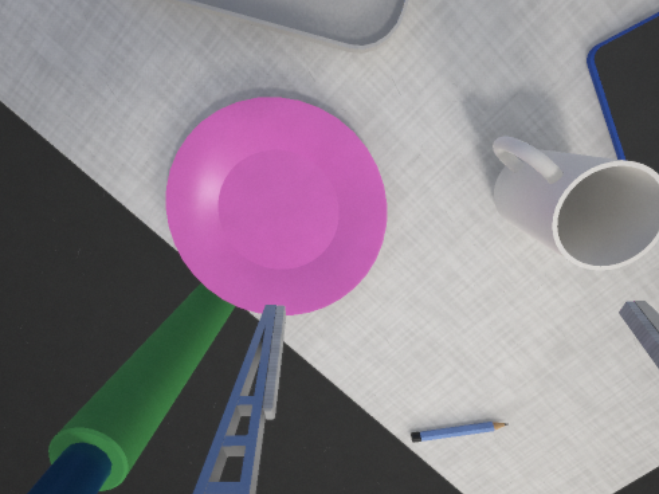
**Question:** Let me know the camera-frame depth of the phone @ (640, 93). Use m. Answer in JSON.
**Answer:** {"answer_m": 0.297}

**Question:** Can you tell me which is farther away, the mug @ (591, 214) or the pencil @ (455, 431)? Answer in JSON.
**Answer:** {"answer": "pencil"}

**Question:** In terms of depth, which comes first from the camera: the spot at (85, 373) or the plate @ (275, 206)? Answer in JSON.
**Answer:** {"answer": "plate @ (275, 206)"}

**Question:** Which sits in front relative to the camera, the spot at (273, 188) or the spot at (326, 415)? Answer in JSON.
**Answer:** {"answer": "spot at (273, 188)"}

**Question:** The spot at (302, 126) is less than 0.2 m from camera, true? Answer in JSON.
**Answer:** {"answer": false}

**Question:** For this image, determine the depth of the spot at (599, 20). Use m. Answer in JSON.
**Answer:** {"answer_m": 0.291}

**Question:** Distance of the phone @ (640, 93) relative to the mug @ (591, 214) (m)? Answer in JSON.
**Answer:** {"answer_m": 0.102}

